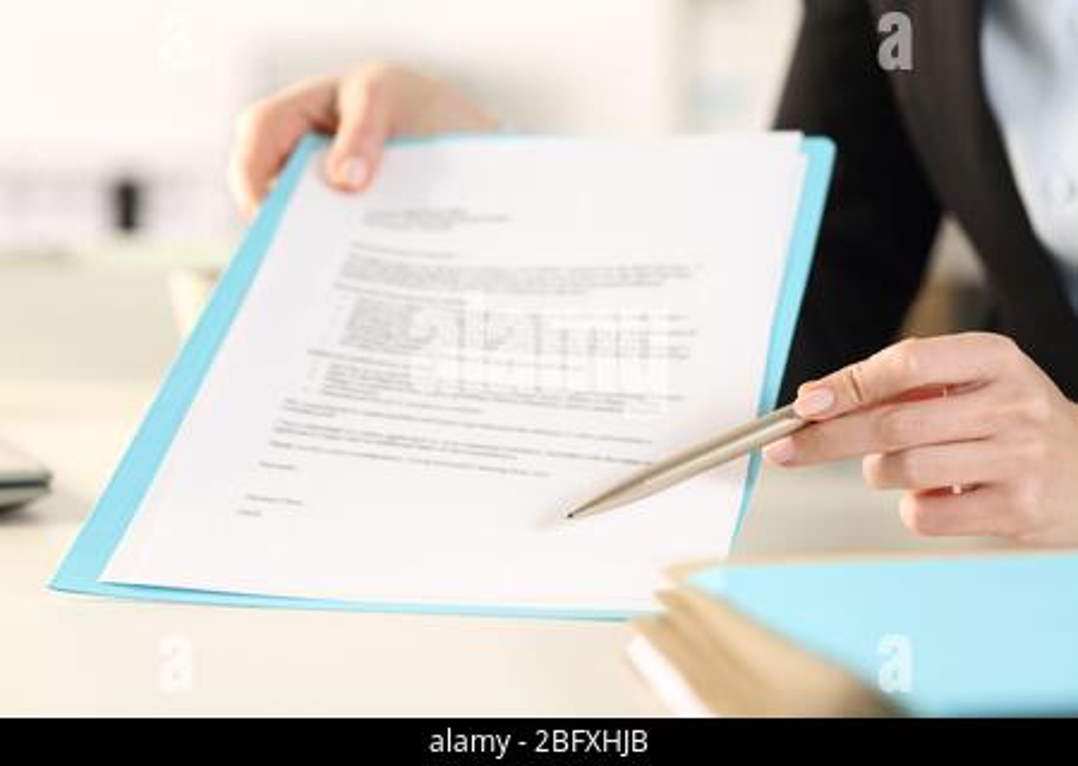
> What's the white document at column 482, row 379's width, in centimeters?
20
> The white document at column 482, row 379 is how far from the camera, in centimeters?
91
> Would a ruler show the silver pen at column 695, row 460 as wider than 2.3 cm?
no
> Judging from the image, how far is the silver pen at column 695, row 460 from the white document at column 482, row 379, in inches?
4
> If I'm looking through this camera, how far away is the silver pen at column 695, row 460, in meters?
0.83
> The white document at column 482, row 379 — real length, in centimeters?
29
